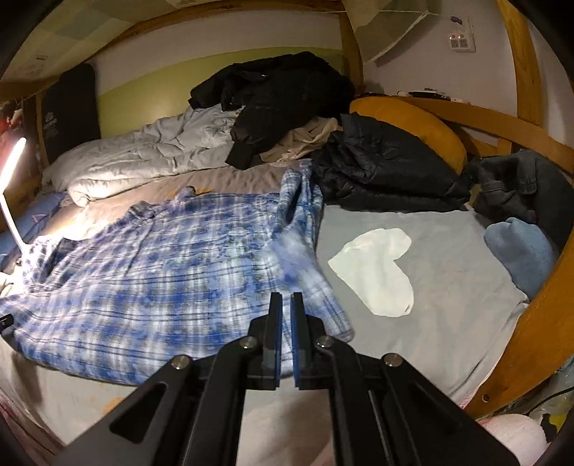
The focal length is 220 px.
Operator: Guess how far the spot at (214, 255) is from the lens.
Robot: Approximately 28 cm.
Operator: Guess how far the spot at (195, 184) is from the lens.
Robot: Approximately 60 cm.
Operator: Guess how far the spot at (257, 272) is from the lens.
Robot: Approximately 24 cm.
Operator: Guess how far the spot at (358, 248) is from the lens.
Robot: Approximately 25 cm.
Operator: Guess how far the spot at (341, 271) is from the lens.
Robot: Approximately 23 cm.
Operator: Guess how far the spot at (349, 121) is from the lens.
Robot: Approximately 33 cm.
